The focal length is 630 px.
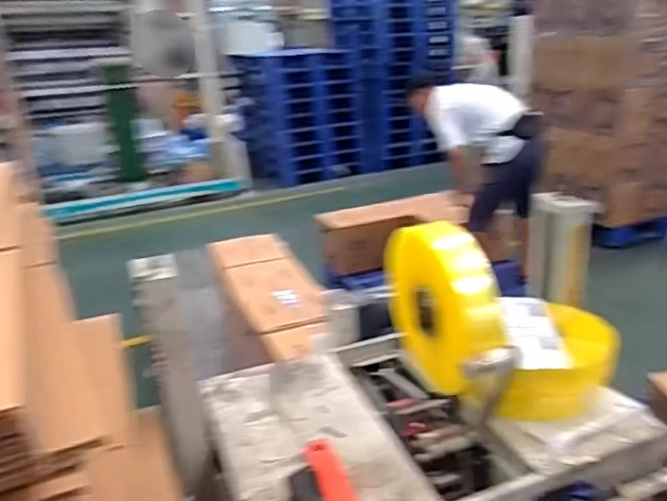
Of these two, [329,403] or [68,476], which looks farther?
[329,403]

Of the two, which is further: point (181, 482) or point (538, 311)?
point (538, 311)

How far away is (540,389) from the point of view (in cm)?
116.1

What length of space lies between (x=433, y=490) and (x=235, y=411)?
1.378 ft

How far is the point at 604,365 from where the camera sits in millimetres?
1074

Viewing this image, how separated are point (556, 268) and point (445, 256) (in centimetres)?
52.1

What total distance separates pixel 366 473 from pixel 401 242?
0.37 m

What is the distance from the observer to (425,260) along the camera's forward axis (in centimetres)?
89.3

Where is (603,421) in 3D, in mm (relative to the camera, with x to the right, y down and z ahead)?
(452, 287, 974)

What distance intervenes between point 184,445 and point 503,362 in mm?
534

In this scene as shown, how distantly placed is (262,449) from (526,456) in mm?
437

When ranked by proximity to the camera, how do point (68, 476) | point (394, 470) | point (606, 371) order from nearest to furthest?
point (68, 476)
point (394, 470)
point (606, 371)

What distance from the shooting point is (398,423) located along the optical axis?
42.14 inches

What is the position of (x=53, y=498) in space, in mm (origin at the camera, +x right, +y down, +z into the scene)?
(-165, 151, 390)

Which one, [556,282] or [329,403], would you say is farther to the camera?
[556,282]

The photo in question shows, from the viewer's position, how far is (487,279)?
0.84 m

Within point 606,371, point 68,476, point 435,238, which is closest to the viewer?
point 68,476

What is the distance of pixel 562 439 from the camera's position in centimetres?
96.8

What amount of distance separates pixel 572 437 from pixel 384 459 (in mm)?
312

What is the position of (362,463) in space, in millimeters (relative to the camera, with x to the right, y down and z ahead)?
(50, 352, 999)

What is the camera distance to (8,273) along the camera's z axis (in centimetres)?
52.1

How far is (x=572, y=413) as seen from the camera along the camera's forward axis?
110.9 centimetres

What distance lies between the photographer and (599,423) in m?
0.97
